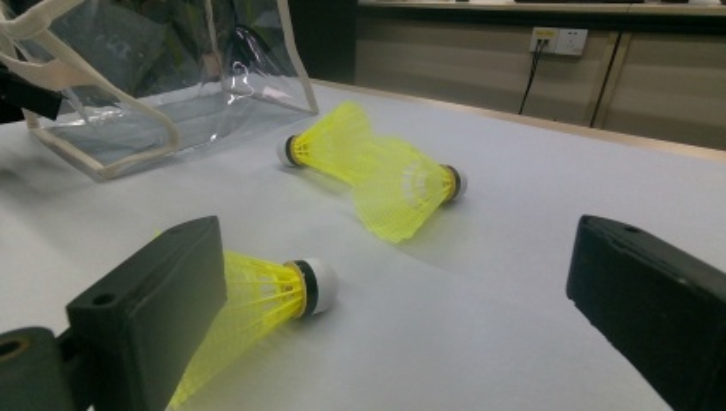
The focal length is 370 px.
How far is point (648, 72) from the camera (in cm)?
114.5
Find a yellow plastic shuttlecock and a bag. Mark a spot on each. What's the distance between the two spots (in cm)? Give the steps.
Yellow plastic shuttlecock: pixel (324, 149), depth ~ 30.2 cm
Bag: pixel (175, 72), depth ~ 35.5 cm
Offset in the image plane ~ 17.0 cm
Depth offset = 35.5 - 30.2 = 5.3 cm
Total distance = sqrt(offset in the image plane**2 + depth offset**2) = sqrt(17.0**2 + 5.3**2) = 17.8 cm
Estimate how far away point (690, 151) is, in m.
0.393
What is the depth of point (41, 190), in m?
0.296
